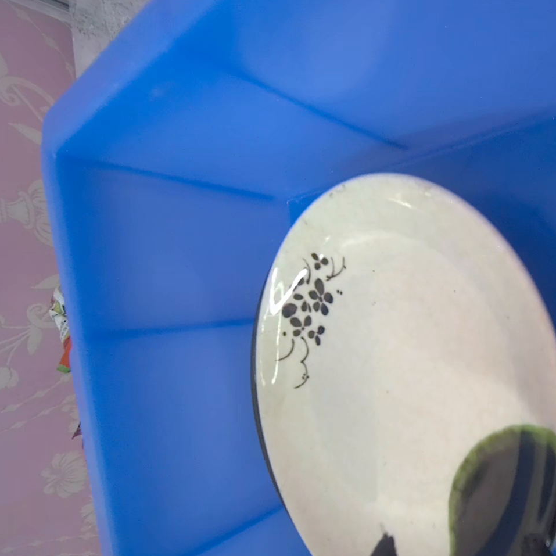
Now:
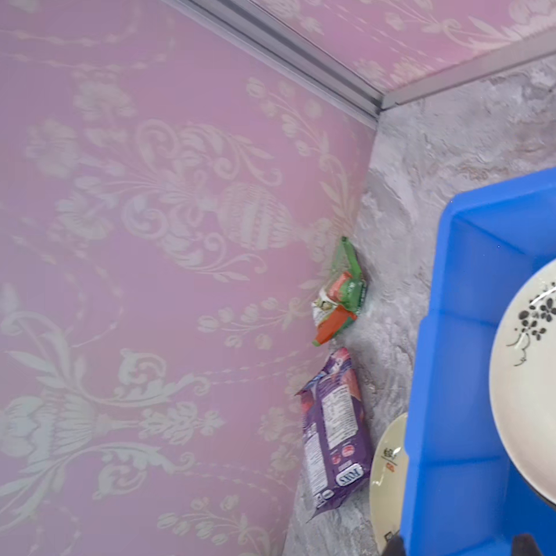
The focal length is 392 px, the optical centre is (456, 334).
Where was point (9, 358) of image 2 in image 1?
out of view
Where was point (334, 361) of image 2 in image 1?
hidden
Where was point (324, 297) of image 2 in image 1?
[61, 299]
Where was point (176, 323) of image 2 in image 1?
out of view
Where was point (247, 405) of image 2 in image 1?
[9, 467]
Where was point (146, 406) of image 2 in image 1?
out of view
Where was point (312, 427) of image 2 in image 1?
hidden
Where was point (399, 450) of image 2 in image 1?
hidden
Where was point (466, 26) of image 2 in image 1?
out of view
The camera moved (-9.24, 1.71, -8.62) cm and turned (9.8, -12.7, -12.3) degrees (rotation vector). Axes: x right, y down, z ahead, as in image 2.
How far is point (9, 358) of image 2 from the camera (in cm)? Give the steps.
Same point in image 1: out of view, so can't triangulate
Depth by eye ≈ 40.8 cm
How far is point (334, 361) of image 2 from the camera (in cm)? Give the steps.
Same point in image 1: hidden, so can't triangulate
Depth by eye ≈ 49.0 cm
